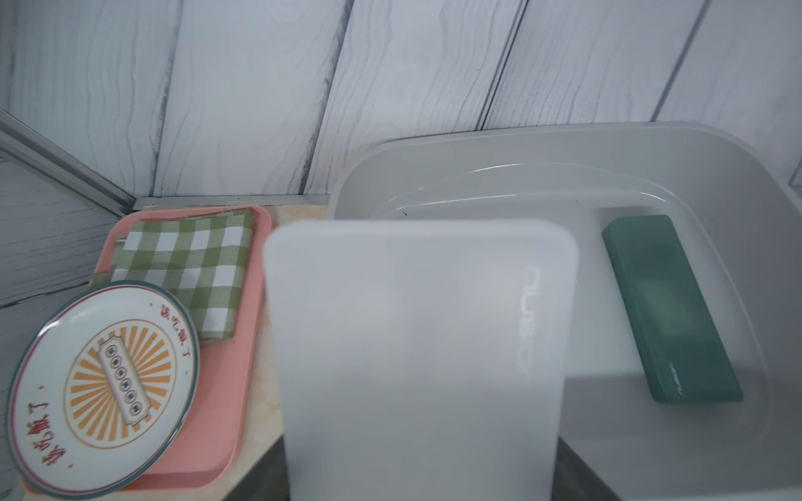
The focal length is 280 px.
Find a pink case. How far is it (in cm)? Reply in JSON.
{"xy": [199, 456], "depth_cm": 28.5}
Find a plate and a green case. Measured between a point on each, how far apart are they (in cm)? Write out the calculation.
Plate: pixel (101, 393), depth ≈ 29.9 cm
Green case: pixel (683, 355), depth ≈ 27.2 cm
Offset in the image plane ≈ 59.8 cm
Depth offset = 29.9 - 27.2 = 2.7 cm
Distance = sqrt(offset in the image plane^2 + depth offset^2) = sqrt(59.8^2 + 2.7^2) = 59.9 cm
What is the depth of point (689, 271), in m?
0.30
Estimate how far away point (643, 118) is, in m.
0.30
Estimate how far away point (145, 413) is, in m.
0.29
